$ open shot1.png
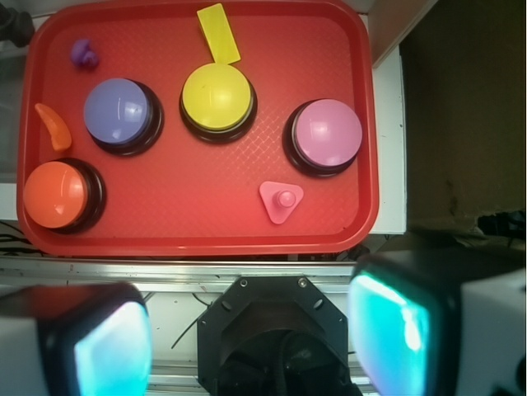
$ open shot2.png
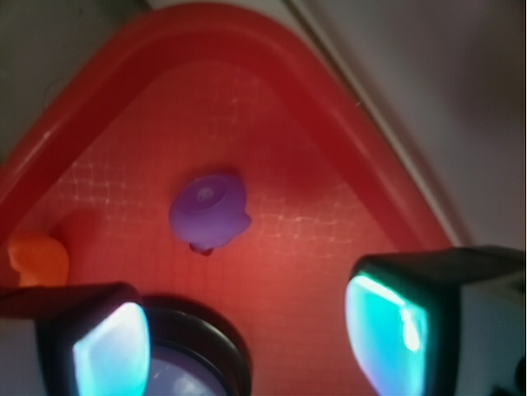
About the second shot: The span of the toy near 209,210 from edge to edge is 1.2 inches.
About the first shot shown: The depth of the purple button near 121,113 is 10.4 inches.
